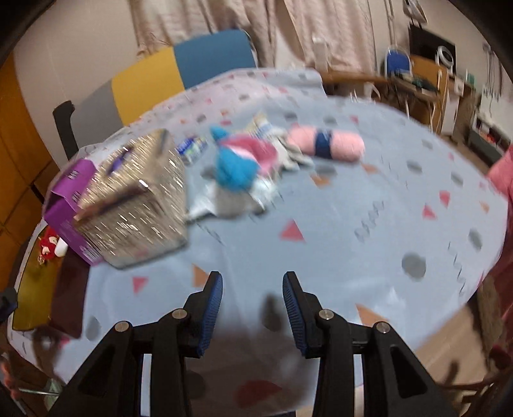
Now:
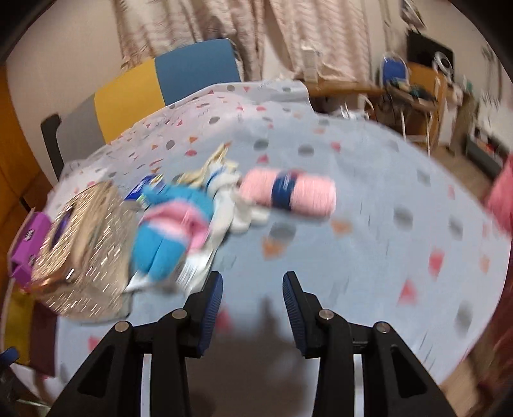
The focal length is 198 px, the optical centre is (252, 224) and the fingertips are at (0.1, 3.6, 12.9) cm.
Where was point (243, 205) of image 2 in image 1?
[292, 151]
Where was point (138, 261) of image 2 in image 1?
[221, 172]
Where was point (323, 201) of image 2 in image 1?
[356, 148]
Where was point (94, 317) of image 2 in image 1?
[148, 249]
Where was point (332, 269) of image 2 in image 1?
[370, 194]
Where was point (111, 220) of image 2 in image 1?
[172, 156]
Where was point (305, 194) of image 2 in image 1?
[342, 142]
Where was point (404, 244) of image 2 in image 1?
[418, 184]
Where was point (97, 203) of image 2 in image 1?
[160, 140]
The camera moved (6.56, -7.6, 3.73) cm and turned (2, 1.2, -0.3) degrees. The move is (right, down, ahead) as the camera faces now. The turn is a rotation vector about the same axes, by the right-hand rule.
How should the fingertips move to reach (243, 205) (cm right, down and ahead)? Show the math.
Match in image 1: (292, 151)
Lens distortion: too large to triangulate
Estimated depth ≈ 25.0 cm
Right of the camera = (x - centre x) · depth / focal length = (243 - 252) · 25.0 / 198 = -1.1 cm
Down from the camera = (y - centre y) · depth / focal length = (205 - 224) · 25.0 / 198 = -2.4 cm
Offset = (right, down, depth) - fingertips = (-1.1, -2.4, 25.0) - (0.1, 3.6, 12.9) = (-1.2, -6.0, 12.1) cm
Between the fingers? no
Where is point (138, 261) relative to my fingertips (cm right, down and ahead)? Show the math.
Match in image 1: (221, 172)
Lens distortion: too large to triangulate
Estimated depth ≈ 14.9 cm
Right of the camera ≈ -9.9 cm
Down from the camera ≈ 3.2 cm
Offset = (right, down, depth) - fingertips = (-9.9, 3.2, 14.9) - (0.1, 3.6, 12.9) = (-10.0, -0.4, 2.0) cm
Between the fingers? no
